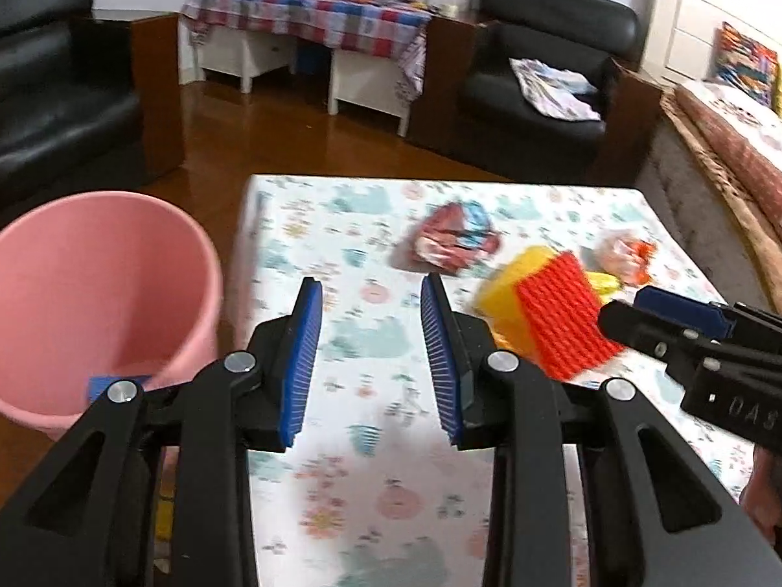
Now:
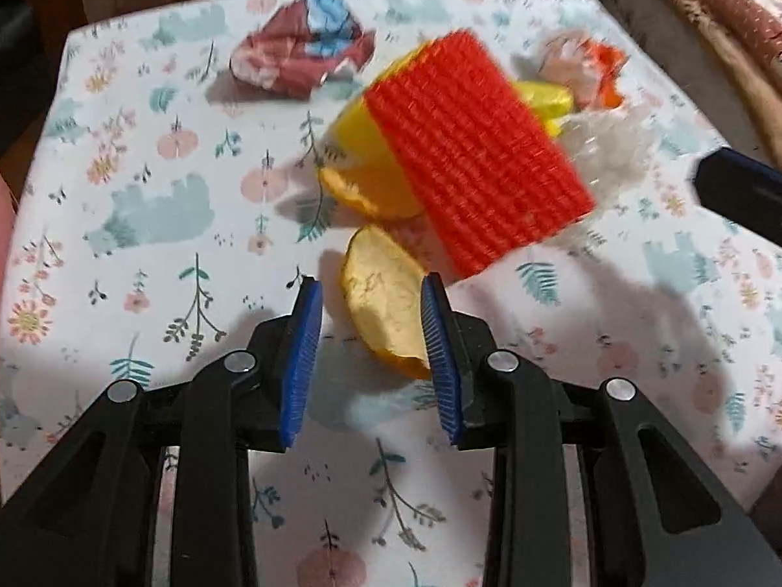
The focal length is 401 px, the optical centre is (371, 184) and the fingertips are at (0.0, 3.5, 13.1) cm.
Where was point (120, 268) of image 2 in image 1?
[349, 370]
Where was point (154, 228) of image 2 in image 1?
[369, 348]
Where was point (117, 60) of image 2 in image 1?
[307, 215]
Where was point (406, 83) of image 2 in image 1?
[537, 283]
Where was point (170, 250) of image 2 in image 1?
[383, 363]
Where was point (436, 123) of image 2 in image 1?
[550, 304]
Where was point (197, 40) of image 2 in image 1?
[370, 214]
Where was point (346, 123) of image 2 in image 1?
[489, 297]
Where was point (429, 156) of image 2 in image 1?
[546, 321]
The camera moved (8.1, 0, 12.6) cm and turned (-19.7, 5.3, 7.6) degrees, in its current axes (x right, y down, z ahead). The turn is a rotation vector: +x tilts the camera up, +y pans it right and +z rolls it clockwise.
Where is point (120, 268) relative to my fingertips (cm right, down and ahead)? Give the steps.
In image 1: (349, 370)
Lens distortion: too large to triangulate
Estimated depth: about 14.7 cm
Right of the camera: about -11.0 cm
Down from the camera: about 3.7 cm
From the fingertips = (right, down, depth) - fingertips = (-11.0, 3.7, 14.7) - (0.0, 3.5, 13.1) = (-11.0, 0.2, 1.6) cm
Between the fingers? no
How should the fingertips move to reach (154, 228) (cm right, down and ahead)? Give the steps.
In image 1: (369, 348)
Lens distortion: too large to triangulate
Estimated depth: about 16.2 cm
Right of the camera: about -9.9 cm
Down from the camera: about 2.0 cm
From the fingertips = (right, down, depth) - fingertips = (-9.9, 2.0, 16.2) - (0.0, 3.5, 13.1) = (-9.9, -1.5, 3.1) cm
Between the fingers? no
